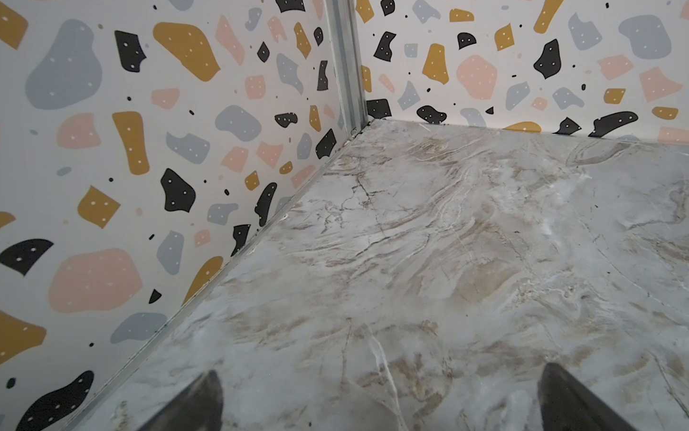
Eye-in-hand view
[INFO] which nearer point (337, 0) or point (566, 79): Point (566, 79)
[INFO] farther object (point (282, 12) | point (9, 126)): Point (282, 12)
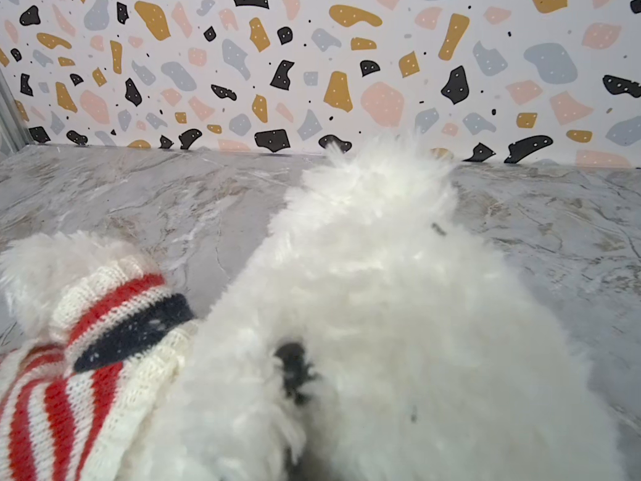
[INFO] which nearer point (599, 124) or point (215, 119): Point (599, 124)
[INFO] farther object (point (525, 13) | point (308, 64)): Point (308, 64)
